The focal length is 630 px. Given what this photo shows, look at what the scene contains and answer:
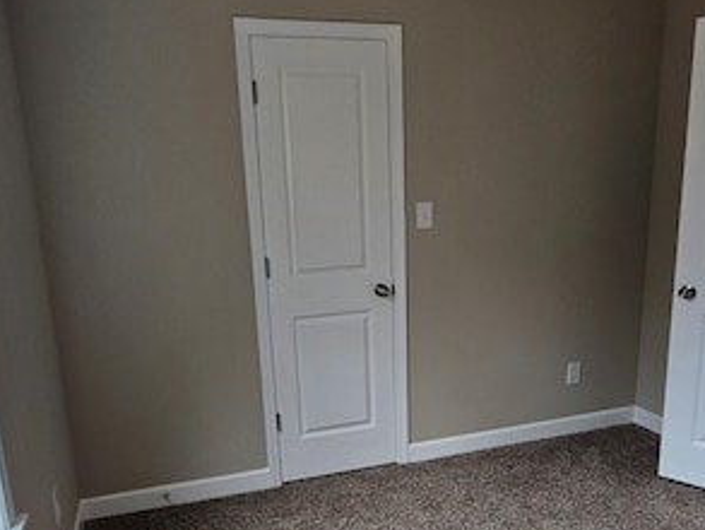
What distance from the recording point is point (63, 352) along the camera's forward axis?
8.53 ft

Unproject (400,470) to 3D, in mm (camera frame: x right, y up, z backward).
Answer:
(241, -1038, -3038)

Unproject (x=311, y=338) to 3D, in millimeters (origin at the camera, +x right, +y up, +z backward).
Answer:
(-188, -361, -2929)

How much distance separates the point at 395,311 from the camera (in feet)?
9.95

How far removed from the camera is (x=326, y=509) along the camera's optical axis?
106 inches

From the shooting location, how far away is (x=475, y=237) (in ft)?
10.3

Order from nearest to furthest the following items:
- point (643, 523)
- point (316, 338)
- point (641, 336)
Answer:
point (643, 523)
point (316, 338)
point (641, 336)

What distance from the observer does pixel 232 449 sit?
9.39 feet

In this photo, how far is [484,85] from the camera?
10.1 feet

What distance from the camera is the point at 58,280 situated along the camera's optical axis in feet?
8.44

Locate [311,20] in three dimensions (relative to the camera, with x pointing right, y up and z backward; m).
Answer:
(-0.17, 1.00, -2.79)

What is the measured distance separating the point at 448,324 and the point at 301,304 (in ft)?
2.50

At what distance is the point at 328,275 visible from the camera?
9.56 feet

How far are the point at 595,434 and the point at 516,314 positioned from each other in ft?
2.83

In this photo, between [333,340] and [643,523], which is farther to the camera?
[333,340]

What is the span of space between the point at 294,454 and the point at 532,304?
1.45 metres

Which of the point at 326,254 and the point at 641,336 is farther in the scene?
the point at 641,336

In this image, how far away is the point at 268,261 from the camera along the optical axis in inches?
111

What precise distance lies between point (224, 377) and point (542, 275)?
1696mm

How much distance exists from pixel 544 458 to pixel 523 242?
1.11 m

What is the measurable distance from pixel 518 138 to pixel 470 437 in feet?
5.02

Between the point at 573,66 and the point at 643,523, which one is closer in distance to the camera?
the point at 643,523

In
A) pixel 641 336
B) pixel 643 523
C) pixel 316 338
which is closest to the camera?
pixel 643 523
